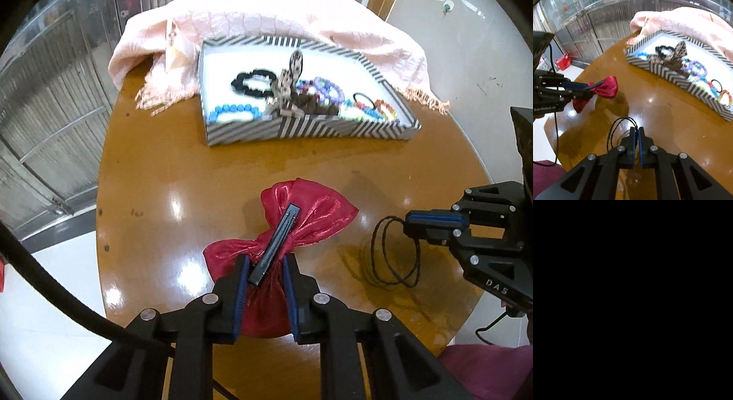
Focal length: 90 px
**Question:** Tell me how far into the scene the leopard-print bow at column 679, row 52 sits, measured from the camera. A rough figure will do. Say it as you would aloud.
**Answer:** Two hundred fifteen millimetres.

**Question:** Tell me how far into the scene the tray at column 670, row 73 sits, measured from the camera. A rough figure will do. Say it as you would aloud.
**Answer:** One hundred eighty-nine millimetres.

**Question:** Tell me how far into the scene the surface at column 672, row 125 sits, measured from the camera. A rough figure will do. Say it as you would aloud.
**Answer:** One hundred sixty-six millimetres.

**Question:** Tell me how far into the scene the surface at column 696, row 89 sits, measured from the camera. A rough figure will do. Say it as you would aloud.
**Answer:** One hundred sixty-three millimetres.

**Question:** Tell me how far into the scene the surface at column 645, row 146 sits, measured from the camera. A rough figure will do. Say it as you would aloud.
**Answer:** Eighty-four millimetres.

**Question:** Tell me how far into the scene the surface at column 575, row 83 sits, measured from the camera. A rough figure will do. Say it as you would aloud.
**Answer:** One hundred fifty-eight millimetres.

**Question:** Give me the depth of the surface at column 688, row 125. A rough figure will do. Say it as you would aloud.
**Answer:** One hundred fifty-nine millimetres.

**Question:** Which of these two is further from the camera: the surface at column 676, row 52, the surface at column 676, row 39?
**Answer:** The surface at column 676, row 39.

